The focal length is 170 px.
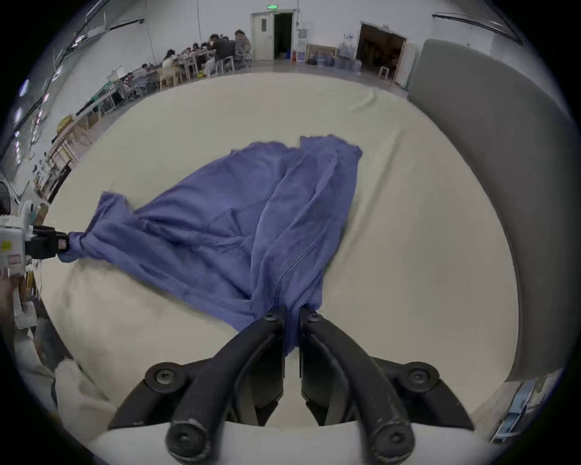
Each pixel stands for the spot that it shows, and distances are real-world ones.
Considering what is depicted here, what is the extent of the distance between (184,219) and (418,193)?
0.392 meters

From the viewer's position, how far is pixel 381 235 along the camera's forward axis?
0.719 feet

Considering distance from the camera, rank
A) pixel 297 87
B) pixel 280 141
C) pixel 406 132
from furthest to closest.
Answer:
1. pixel 297 87
2. pixel 406 132
3. pixel 280 141

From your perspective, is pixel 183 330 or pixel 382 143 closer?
pixel 183 330

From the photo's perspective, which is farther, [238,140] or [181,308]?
[238,140]

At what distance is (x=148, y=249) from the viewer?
5.08 inches

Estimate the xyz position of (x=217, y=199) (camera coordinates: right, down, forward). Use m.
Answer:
(-0.072, -0.033, 0.159)

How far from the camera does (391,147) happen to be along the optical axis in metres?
0.333

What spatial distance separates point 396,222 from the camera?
0.756 ft

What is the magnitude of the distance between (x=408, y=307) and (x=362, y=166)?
0.804ft

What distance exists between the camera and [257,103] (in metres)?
0.424

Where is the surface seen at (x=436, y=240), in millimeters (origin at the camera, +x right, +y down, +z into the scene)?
(242, 13, 219)

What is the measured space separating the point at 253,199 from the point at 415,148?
0.463 m

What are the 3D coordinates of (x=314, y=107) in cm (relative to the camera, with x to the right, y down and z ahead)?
(6.9, -36.4, 41.6)

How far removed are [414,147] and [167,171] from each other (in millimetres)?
602

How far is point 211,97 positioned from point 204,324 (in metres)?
0.757

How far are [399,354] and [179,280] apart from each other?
0.867ft

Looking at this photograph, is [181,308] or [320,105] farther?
[320,105]

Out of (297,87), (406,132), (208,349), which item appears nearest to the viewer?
(208,349)

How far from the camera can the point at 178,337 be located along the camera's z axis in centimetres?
14.2

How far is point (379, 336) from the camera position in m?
0.157

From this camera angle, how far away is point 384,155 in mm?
312

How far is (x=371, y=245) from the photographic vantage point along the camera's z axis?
0.211 meters
